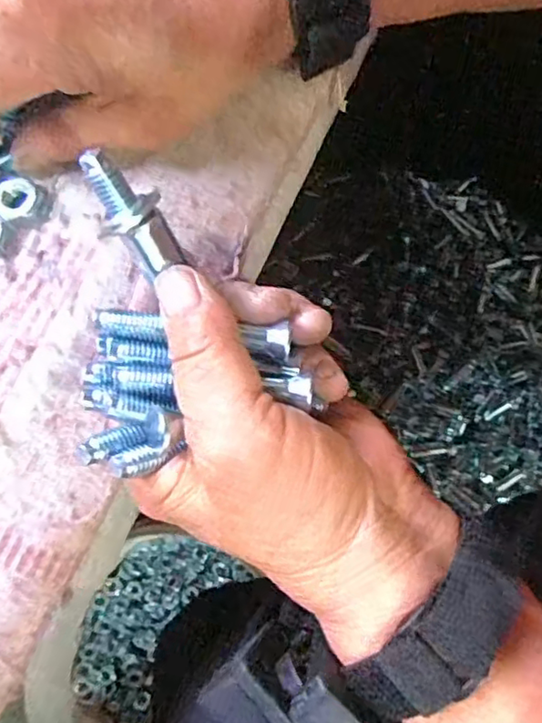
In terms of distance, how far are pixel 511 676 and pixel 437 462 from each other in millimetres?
465

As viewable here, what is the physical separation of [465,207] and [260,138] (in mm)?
523

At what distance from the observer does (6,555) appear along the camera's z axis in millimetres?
201

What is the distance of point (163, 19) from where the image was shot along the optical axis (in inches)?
7.21

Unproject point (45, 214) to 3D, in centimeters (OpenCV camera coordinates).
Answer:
(-8.1, -5.4, 23.4)

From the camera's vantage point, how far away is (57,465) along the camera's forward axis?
0.685 feet

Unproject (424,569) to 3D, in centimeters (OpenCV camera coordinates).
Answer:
(4.6, 6.1, 17.7)

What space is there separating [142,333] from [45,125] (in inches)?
3.44

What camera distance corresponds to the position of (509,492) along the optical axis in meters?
0.64

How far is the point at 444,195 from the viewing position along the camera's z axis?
69.4 cm

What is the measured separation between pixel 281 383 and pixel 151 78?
0.329ft

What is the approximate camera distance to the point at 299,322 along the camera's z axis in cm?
19.4

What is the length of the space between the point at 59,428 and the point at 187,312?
2.73 inches

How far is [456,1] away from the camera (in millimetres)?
215

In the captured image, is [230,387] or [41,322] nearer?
[230,387]

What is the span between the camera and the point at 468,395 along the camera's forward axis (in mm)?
591

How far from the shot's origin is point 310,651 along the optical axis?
0.638ft

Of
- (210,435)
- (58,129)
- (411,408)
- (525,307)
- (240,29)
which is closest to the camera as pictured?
(210,435)

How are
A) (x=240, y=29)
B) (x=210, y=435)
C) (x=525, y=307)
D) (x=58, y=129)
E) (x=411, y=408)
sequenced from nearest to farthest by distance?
(x=210, y=435), (x=240, y=29), (x=58, y=129), (x=411, y=408), (x=525, y=307)

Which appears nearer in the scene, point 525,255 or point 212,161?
point 212,161

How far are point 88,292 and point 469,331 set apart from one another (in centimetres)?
46.7

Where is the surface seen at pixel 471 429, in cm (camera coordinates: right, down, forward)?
(20.7, 7.0, 61.0)

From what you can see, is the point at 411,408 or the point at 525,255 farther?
the point at 525,255
